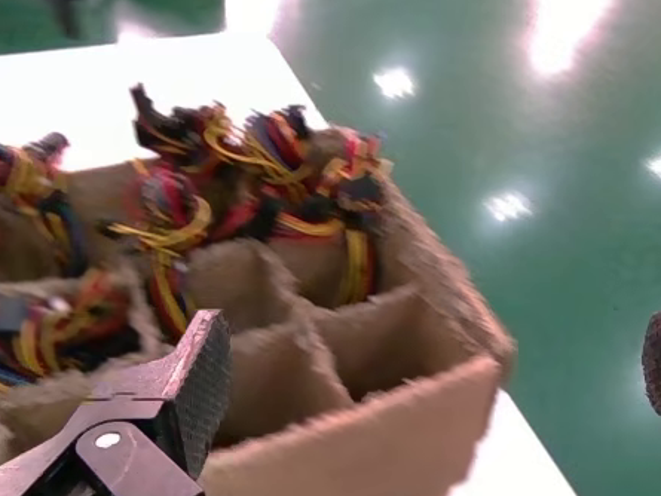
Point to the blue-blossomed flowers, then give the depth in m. Blue-blossomed flowers not visible
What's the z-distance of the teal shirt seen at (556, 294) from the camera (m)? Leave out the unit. No teal shirt in view
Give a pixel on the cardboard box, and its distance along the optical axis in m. (337, 437), 0.34 m
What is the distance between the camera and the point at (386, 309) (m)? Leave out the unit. 0.44
